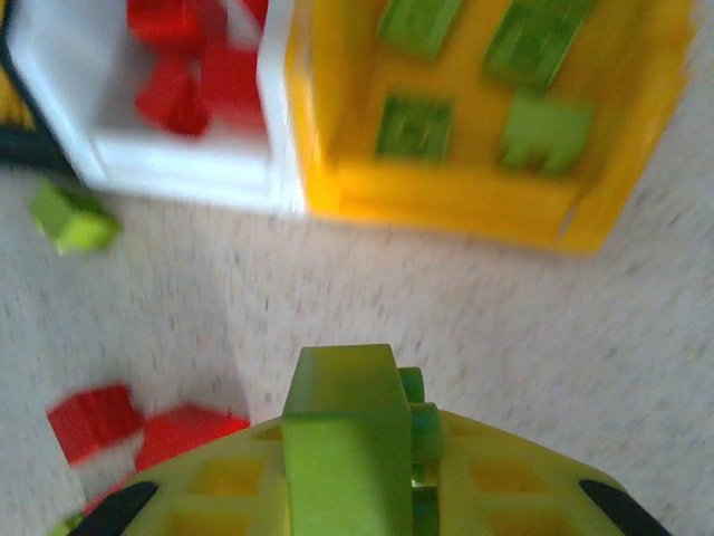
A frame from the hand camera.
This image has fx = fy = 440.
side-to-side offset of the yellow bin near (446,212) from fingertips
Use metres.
0.033 m to the right, more or less.
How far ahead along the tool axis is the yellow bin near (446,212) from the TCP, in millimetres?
99 mm forward.
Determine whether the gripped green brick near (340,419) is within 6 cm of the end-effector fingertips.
Yes
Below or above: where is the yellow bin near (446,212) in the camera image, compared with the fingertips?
The yellow bin near (446,212) appears above the fingertips in the camera image.
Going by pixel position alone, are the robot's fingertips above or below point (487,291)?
In the frame, the robot's fingertips are below point (487,291).
